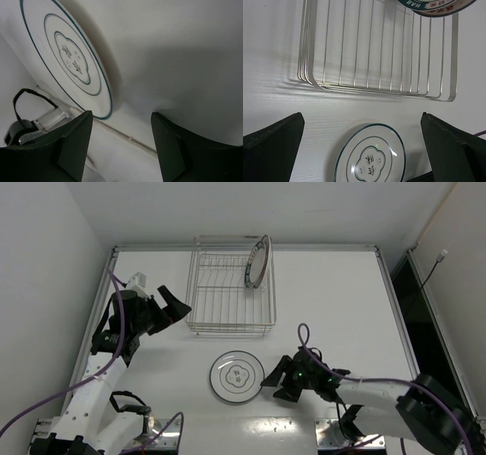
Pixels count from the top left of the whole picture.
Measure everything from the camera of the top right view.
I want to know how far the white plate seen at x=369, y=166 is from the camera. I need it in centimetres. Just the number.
40
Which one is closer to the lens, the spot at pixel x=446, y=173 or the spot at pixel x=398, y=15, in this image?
spot at pixel x=446, y=173
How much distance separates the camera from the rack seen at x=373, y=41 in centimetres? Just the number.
41
